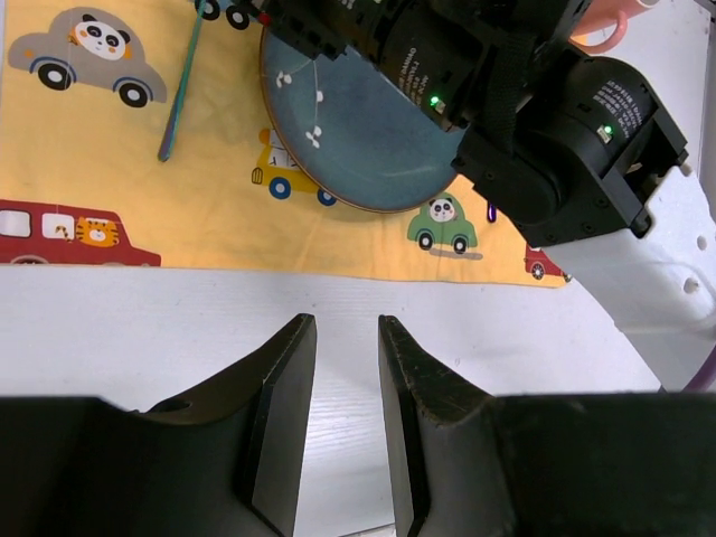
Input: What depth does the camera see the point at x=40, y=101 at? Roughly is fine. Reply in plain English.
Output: The point at x=40, y=101 sits about 28 cm away.
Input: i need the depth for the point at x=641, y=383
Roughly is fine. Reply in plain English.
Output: Maybe 63 cm.
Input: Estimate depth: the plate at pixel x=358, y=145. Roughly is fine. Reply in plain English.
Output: Somewhere near 38 cm.
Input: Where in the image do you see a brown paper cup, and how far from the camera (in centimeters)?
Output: There isn't a brown paper cup in this view.
